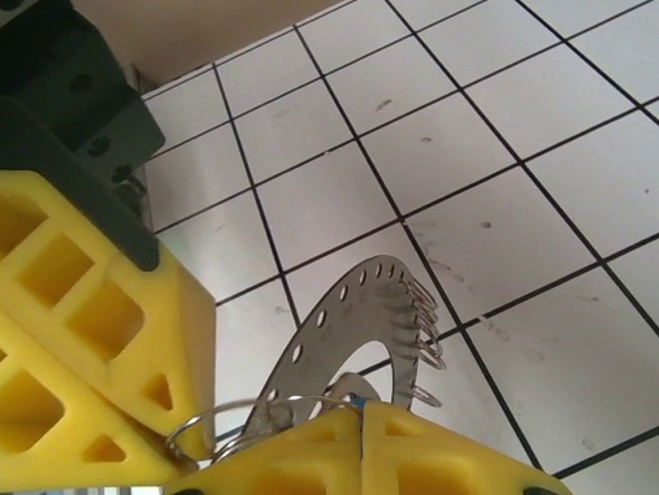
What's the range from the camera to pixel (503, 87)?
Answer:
Pixel (503, 87) is at a depth of 0.429 m.
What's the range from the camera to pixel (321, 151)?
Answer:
Pixel (321, 151) is at a depth of 0.453 m.
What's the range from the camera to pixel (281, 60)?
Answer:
Pixel (281, 60) is at a depth of 0.543 m.
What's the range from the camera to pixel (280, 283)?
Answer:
Pixel (280, 283) is at a depth of 0.390 m.
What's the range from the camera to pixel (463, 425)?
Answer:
Pixel (463, 425) is at a depth of 0.297 m.
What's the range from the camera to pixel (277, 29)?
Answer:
Pixel (277, 29) is at a depth of 0.580 m.
